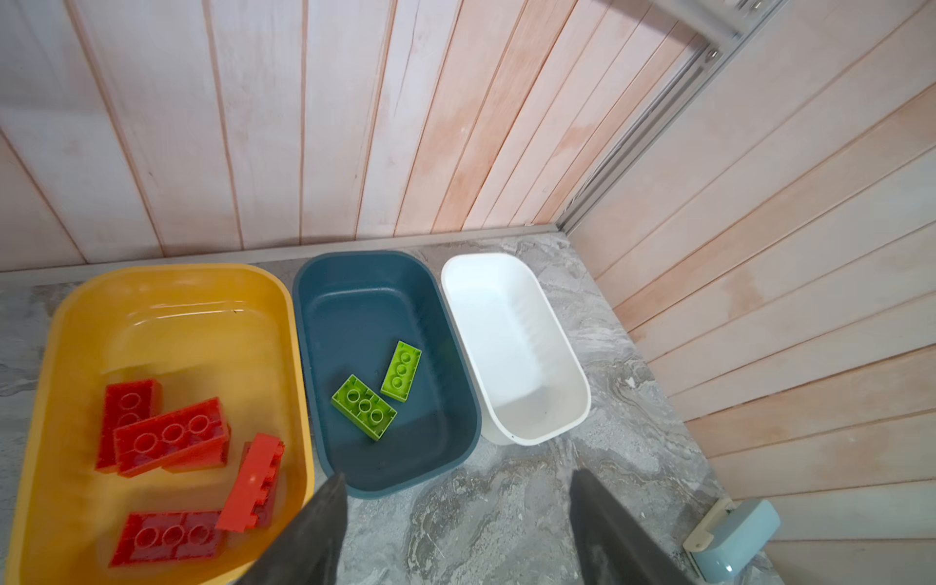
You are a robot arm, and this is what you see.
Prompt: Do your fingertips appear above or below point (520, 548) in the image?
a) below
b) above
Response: b

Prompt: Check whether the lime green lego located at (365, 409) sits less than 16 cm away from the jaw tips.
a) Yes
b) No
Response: b

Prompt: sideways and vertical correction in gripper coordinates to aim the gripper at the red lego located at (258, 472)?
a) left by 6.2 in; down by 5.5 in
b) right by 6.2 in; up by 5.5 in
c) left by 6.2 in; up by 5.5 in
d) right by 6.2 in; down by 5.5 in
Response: a

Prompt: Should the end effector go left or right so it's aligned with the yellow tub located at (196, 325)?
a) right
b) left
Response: b

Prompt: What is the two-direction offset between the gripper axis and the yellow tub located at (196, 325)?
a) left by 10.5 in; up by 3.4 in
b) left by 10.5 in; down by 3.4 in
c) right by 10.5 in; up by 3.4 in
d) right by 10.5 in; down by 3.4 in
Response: b

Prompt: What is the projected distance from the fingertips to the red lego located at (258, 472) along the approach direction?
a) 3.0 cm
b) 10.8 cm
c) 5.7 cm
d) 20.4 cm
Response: b

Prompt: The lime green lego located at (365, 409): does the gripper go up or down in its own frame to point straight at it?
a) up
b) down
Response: b

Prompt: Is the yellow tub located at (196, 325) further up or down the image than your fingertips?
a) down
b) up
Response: b

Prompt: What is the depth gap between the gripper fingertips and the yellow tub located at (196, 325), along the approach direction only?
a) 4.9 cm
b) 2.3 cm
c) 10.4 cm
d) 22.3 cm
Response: d

